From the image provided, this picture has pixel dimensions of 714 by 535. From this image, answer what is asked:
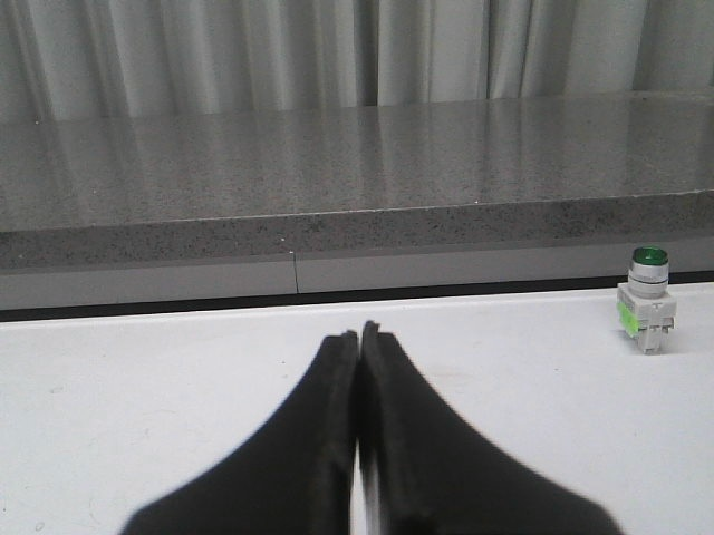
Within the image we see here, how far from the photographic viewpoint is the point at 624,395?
15.52 inches

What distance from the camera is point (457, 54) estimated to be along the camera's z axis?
104.3 cm

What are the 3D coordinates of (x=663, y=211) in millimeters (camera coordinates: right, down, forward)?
(279, -29, 505)

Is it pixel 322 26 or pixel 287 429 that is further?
pixel 322 26

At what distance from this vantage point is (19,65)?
1.07 metres

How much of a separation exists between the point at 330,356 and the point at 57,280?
1.669 ft

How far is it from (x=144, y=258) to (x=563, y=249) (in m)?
0.40

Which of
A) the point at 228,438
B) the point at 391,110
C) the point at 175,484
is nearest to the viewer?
the point at 175,484

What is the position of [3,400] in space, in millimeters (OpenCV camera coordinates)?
(-276, 123, 430)

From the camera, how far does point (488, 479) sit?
0.07 m

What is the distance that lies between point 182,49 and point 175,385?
0.81 metres

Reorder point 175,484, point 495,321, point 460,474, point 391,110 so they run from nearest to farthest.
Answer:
point 460,474 → point 175,484 → point 495,321 → point 391,110

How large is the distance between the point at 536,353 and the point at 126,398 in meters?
0.32

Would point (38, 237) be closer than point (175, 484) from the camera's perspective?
No

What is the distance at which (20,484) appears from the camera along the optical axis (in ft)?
1.14

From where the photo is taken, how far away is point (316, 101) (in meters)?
1.11

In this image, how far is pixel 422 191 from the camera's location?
0.55m

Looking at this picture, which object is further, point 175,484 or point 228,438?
point 228,438

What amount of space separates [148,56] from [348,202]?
73.4 cm

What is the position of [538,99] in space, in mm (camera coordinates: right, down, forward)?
(334, -265, 1017)

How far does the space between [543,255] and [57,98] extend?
99.5 centimetres

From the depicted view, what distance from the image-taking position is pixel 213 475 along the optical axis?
0.220ft

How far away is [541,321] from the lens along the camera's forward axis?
49.1cm
